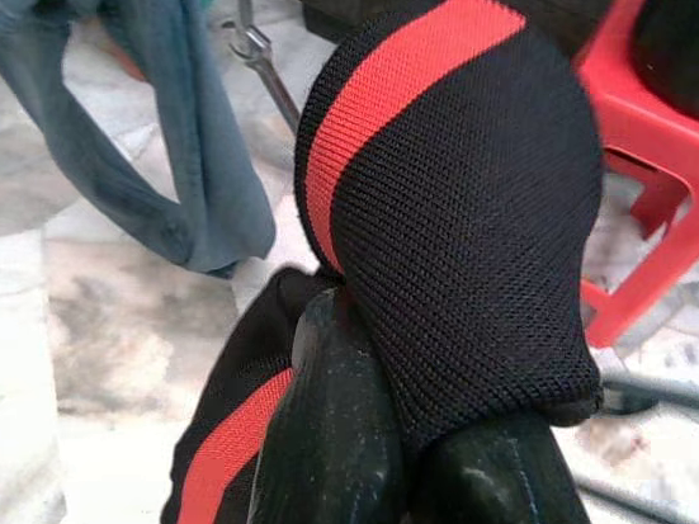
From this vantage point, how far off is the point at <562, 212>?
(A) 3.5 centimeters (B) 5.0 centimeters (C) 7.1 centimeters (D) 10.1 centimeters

C

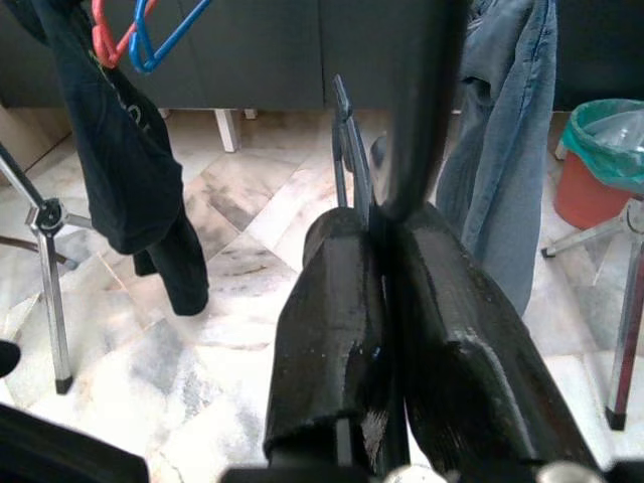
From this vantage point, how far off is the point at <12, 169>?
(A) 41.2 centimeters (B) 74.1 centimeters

B

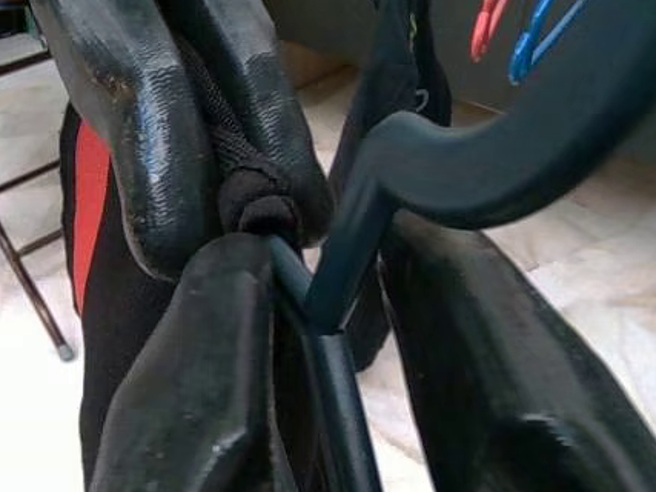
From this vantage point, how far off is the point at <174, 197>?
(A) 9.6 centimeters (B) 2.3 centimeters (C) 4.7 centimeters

A

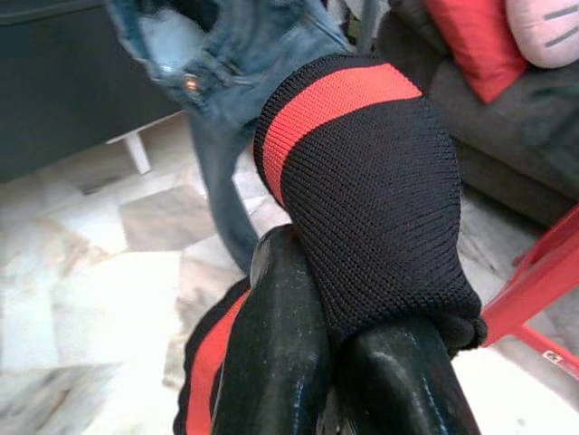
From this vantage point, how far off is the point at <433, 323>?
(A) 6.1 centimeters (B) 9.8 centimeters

A

